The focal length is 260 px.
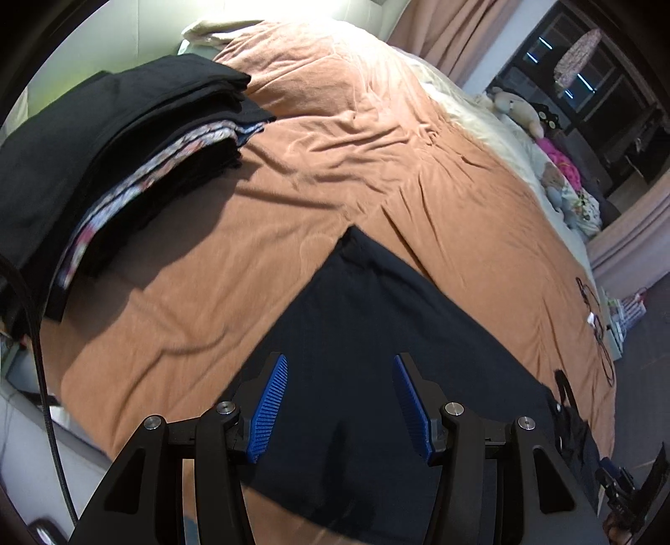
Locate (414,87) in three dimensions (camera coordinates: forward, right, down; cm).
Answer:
(55.2, 23.0, -59.1)

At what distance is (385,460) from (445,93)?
1.144 meters

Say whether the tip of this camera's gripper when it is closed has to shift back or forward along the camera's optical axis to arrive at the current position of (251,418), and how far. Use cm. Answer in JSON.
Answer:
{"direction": "back", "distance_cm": 5.7}

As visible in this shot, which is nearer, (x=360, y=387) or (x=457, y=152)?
(x=360, y=387)

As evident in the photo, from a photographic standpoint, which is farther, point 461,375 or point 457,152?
point 457,152

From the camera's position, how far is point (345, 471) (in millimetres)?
164

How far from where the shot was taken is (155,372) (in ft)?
0.486

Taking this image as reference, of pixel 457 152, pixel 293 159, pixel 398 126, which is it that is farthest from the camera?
pixel 457 152

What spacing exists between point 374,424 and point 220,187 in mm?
280

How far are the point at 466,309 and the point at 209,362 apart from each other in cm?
30.1

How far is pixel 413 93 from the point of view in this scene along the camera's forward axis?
1.765ft

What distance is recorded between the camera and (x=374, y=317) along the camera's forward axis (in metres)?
0.236

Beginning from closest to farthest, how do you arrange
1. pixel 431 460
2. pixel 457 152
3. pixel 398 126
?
pixel 431 460, pixel 398 126, pixel 457 152

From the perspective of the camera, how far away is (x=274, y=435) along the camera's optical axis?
161 mm

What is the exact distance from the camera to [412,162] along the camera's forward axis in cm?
42.7

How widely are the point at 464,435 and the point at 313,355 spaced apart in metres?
0.149

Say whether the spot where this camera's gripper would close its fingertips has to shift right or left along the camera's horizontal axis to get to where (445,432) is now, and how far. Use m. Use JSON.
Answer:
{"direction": "right", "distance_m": 0.035}

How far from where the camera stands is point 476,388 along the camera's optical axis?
0.243 metres

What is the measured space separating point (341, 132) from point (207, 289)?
1.114 feet

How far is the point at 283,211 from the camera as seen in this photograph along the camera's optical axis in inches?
10.53

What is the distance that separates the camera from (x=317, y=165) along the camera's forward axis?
0.332m

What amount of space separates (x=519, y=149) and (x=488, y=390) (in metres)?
1.181

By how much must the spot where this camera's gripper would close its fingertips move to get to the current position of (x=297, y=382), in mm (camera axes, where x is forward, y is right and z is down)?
(56, -28, 33)

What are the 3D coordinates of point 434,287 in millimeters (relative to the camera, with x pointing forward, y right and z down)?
(274, 109, -6)

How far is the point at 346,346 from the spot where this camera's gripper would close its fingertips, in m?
0.085

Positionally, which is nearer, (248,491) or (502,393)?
(248,491)

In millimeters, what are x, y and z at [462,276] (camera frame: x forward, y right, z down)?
(336, 179, -22)
